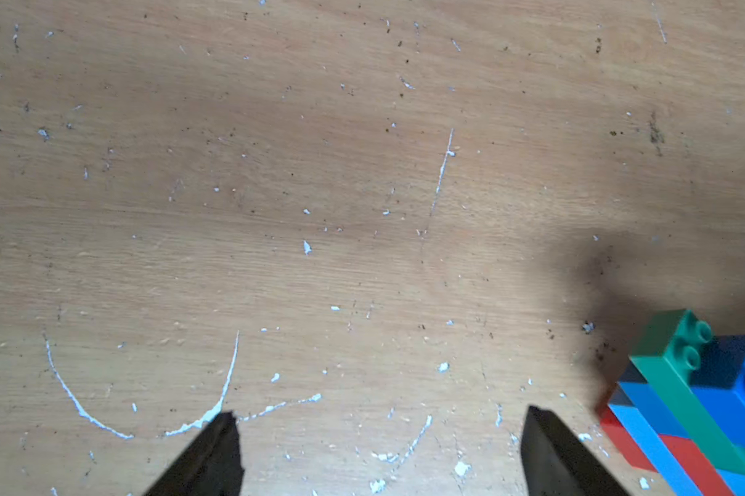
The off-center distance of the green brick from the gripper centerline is 133 mm right.
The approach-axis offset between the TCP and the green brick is 75 mm.
